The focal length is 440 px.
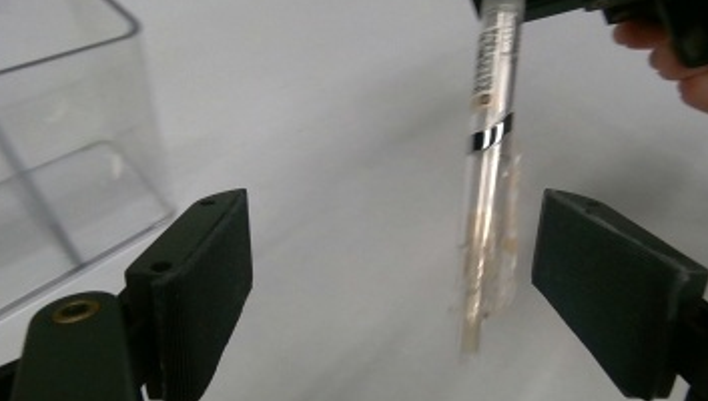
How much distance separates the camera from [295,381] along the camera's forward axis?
15.4cm

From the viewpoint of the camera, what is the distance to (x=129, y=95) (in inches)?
5.24

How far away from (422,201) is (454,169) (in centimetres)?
3.3

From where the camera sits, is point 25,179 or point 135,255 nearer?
point 25,179

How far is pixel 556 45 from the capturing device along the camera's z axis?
0.358m

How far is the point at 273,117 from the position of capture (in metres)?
0.237

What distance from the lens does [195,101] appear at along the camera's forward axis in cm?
23.3

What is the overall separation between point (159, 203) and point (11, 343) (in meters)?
0.067

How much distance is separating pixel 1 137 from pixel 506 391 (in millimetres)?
182

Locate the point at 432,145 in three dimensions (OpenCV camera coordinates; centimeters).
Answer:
(4.5, -3.1, 24.8)

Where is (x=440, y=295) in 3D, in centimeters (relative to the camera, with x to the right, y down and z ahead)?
(3.7, 4.1, 18.7)

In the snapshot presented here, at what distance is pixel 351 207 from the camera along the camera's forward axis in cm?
20.8

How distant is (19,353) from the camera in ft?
0.474

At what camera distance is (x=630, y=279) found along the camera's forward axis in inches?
3.03

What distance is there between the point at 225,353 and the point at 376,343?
0.184ft

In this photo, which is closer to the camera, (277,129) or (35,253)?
(35,253)

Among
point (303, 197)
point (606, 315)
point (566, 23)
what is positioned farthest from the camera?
point (566, 23)

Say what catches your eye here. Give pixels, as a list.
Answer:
- clear divided container (29, 175)
